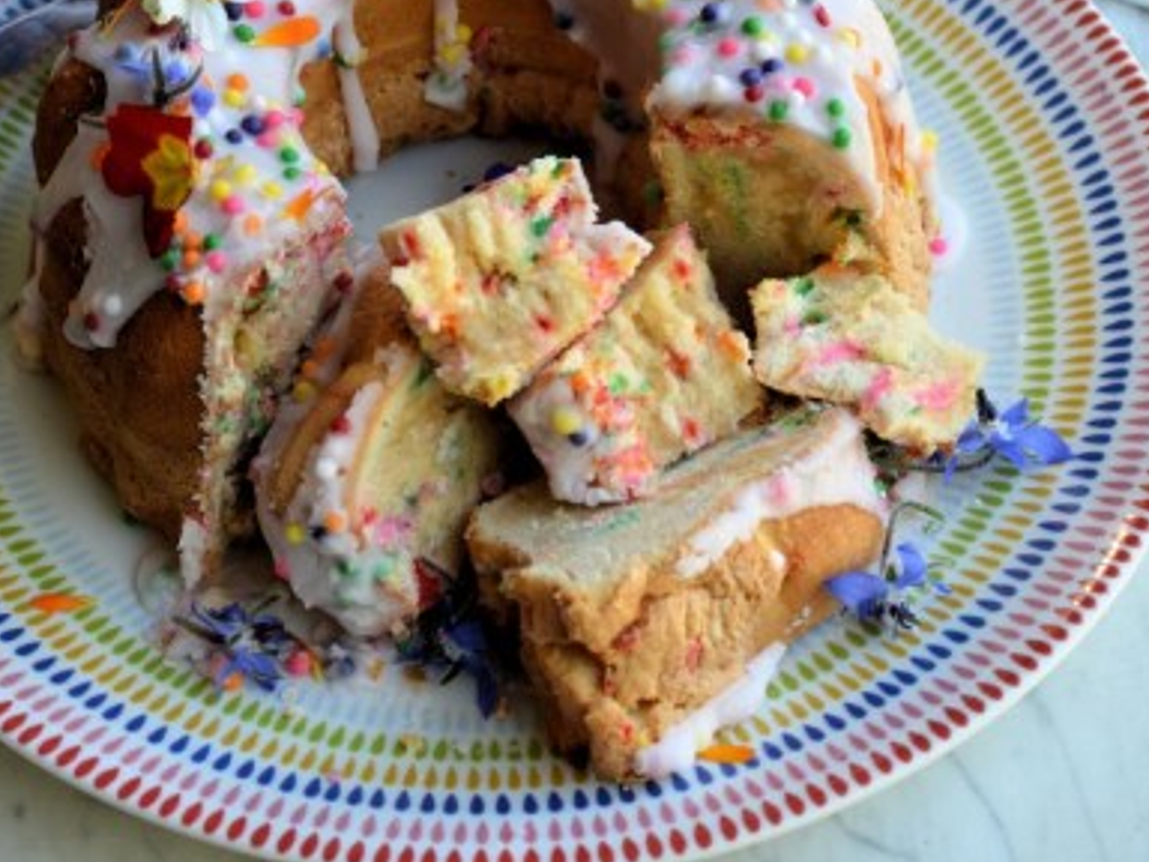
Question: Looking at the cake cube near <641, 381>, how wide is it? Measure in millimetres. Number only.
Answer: 39

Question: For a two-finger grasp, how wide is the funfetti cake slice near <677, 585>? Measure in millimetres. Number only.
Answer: 91

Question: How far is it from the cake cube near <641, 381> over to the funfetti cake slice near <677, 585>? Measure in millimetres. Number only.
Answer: 52

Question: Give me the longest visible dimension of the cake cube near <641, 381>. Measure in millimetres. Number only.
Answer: 61

